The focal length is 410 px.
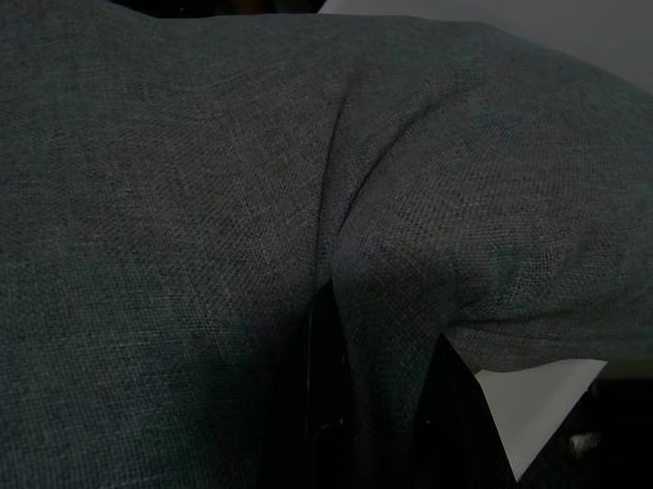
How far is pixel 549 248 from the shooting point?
0.272 ft

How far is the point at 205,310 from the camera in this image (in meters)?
0.085

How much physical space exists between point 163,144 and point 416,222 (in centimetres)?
6.3

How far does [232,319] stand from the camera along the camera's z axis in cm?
8.6

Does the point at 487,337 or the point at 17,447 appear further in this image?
the point at 487,337

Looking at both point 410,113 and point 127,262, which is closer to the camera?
point 127,262

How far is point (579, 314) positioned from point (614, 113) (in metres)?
0.061

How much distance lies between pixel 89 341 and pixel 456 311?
0.071m

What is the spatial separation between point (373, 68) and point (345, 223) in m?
0.062

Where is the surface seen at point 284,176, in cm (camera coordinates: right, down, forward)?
(-1.1, -1.6, 10.3)

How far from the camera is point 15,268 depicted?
7.9cm

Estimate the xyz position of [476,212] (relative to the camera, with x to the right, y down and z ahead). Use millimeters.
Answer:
(29, -6, 81)

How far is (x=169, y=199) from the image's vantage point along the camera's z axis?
3.62 inches

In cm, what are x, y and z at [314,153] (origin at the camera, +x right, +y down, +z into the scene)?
(-0.3, -2.3, 10.8)

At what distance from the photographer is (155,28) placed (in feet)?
0.404

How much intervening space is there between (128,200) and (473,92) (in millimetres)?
95

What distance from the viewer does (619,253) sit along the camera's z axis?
91 mm

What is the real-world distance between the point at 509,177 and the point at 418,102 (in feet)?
0.126

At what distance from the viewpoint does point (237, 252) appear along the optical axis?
91 millimetres

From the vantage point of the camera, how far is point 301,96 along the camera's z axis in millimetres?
117
